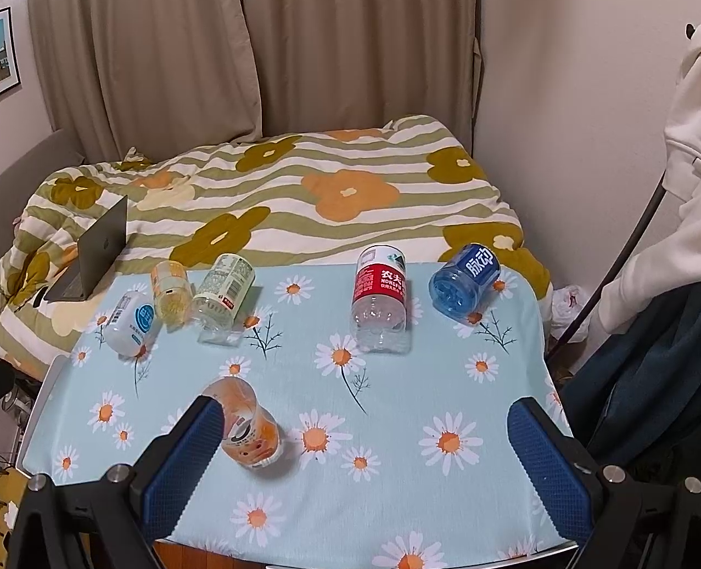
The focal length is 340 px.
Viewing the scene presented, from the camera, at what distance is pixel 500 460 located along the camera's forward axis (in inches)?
11.01

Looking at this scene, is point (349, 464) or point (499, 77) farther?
point (499, 77)

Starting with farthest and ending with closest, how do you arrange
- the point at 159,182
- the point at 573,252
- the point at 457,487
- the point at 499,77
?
1. the point at 159,182
2. the point at 499,77
3. the point at 573,252
4. the point at 457,487

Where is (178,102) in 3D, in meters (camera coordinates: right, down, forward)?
(-0.824, -0.881, 1.291)

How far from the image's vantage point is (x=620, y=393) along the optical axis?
0.244 m

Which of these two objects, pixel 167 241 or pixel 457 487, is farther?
pixel 167 241

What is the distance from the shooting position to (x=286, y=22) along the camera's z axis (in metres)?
1.132

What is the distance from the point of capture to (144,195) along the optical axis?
108.7 centimetres

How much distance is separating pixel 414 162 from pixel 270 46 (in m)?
0.847

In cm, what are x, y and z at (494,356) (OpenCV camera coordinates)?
(17.2, 8.5, 37.1)

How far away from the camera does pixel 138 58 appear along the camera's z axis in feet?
3.646

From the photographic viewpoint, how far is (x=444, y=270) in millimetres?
402

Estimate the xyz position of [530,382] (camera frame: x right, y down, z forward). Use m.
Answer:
(0.202, 0.108, 0.331)

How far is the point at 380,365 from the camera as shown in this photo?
374 mm

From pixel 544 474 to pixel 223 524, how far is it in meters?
0.305

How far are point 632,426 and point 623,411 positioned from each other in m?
0.019

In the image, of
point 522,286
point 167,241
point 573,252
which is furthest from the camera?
point 167,241

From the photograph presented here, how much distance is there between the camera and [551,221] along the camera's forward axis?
0.875 metres

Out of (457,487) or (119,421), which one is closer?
(457,487)

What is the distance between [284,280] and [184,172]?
1.066m

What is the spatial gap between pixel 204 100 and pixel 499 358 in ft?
5.206

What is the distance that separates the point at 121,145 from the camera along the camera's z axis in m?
1.441

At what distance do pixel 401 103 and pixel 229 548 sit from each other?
1724 millimetres
